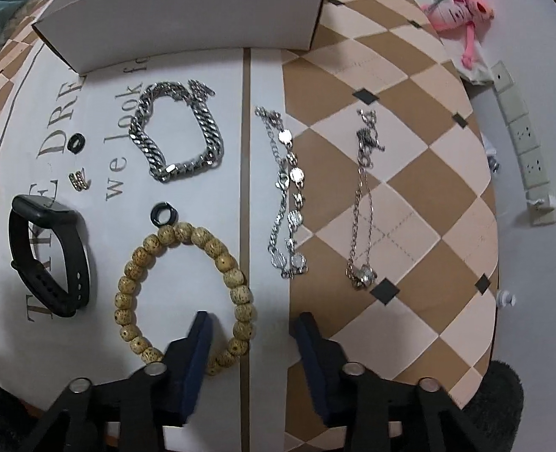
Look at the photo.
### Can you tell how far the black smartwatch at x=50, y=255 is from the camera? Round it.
11 cm.

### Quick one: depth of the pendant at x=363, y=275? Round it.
I'd estimate 13 cm.

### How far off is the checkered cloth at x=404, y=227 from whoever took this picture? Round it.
Its depth is about 13 cm.

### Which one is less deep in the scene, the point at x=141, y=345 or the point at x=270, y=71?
Should be the point at x=141, y=345.

